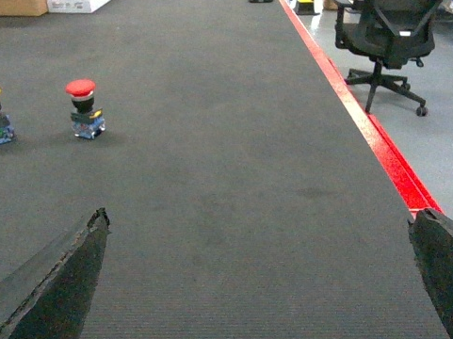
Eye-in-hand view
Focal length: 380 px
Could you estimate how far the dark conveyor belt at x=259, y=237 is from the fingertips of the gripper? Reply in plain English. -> 29.7 cm, roughly.
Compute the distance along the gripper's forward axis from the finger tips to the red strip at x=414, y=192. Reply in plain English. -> Approximately 28.5 cm.
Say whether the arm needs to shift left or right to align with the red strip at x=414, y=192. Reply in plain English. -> Right, as far as I can tell.
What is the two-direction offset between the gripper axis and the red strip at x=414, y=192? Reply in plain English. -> Move the gripper 21.5 cm right and 21.7 cm down.
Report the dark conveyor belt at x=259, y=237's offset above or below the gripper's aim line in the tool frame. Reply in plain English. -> You'd move 21.3 cm down.
